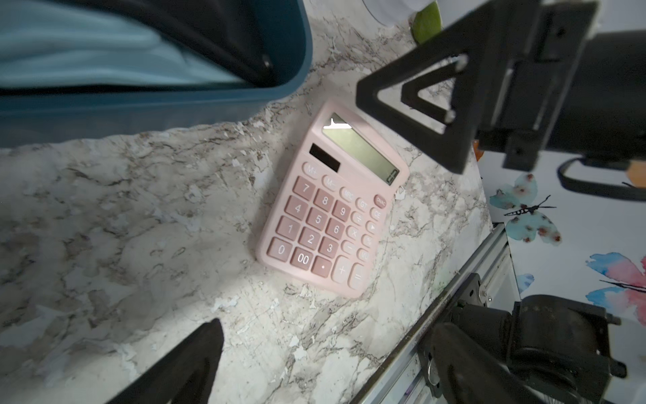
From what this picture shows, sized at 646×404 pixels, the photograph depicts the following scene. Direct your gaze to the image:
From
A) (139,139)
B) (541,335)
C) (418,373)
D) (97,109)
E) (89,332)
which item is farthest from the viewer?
(418,373)

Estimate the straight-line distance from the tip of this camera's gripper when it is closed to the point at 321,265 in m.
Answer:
0.106

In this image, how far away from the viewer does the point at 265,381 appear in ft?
0.576

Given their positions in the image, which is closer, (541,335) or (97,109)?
(97,109)

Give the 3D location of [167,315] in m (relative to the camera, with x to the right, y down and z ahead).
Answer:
(-0.101, 0.066, 0.145)

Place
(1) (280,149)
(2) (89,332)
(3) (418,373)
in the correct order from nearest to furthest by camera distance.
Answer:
(2) (89,332) < (1) (280,149) < (3) (418,373)

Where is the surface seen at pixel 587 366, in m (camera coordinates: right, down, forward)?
(0.234, 0.135, 0.202)

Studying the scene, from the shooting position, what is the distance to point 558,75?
9.3 centimetres

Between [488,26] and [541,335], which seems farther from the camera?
[541,335]

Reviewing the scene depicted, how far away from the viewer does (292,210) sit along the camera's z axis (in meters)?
0.187

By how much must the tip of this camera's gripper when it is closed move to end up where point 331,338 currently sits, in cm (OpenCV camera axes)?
(0.5, 6.8, 12.2)

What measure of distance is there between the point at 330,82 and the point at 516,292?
61.7cm

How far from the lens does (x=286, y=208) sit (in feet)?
0.604

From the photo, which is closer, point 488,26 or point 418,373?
point 488,26

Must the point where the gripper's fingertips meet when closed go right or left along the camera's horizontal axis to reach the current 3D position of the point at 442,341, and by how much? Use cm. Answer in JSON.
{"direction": "right", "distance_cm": 4.4}

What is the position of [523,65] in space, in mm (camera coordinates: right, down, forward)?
(86, -57, 99)

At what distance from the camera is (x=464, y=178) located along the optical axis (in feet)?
1.450

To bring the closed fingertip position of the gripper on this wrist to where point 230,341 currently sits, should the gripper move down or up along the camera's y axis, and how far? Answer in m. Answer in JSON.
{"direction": "down", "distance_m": 0.042}

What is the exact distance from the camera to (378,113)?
0.142 metres

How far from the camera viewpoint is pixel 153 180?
0.486 feet

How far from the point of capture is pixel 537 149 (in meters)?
0.104

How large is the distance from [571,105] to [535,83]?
0.059ft

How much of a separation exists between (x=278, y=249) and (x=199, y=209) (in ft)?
0.209

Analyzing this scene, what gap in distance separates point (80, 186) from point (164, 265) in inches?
2.39

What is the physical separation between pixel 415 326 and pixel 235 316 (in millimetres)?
239

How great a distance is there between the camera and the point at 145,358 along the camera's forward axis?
13.6 cm

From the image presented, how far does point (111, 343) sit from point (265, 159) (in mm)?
149
